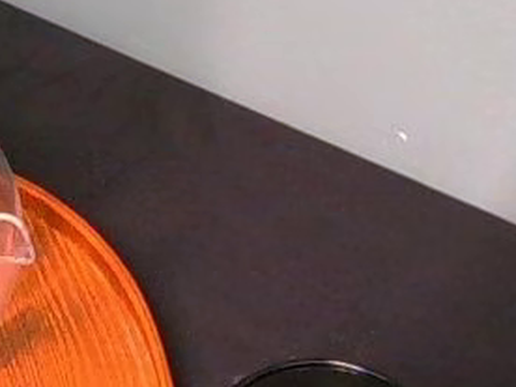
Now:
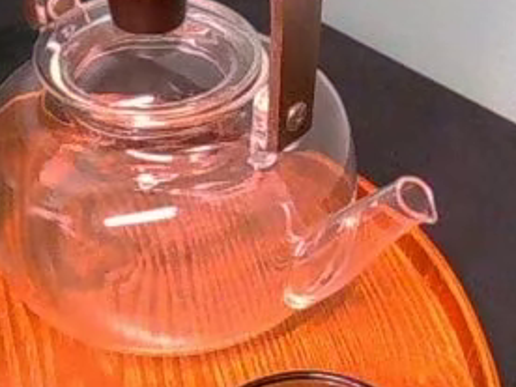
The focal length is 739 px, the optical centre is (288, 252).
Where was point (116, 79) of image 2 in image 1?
out of view
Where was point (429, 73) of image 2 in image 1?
[157, 62]
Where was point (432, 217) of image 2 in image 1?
[26, 258]
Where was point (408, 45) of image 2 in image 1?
[132, 34]
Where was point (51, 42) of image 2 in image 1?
out of view
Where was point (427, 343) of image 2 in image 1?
[118, 372]
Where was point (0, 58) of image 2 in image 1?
out of view
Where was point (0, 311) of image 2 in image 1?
out of view
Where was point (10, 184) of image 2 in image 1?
out of view
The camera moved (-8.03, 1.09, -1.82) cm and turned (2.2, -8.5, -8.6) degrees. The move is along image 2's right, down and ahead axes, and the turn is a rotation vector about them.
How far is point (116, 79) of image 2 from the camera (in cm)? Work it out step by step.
Match in image 1: out of view, so can't triangulate
Depth ≈ 23.9 cm
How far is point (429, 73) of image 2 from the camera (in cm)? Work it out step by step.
Match in image 1: (157, 62)
Lens distortion: small
Without the rotation = (157, 62) rotated by (-2.2, 8.5, 8.6) degrees = (295, 85)
Parallax in x = 295 - 429 = -134 px
Pixels from centre = 295 - 288 = 7 px
Depth = (focal length · move right - pixels from centre · move ahead) / parallax = (739 · (-8.03) - 7 · (-1.82)) / (-134) = (-5934.17 - (-12.74)) / (-134) = -5921.43 / (-134) = 44.2 cm
